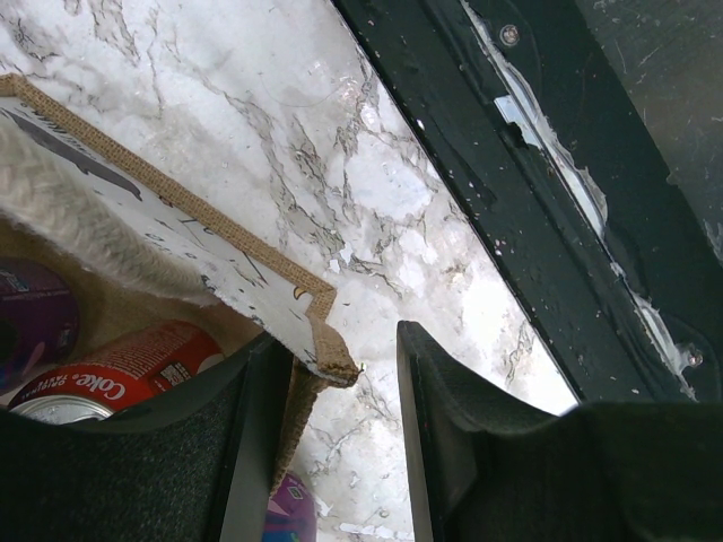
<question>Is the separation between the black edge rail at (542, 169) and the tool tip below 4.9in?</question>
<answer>no</answer>
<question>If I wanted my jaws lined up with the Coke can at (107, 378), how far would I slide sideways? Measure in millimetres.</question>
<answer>left 89mm</answer>
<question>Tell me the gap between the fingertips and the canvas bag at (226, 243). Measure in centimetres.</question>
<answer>13.3cm</answer>
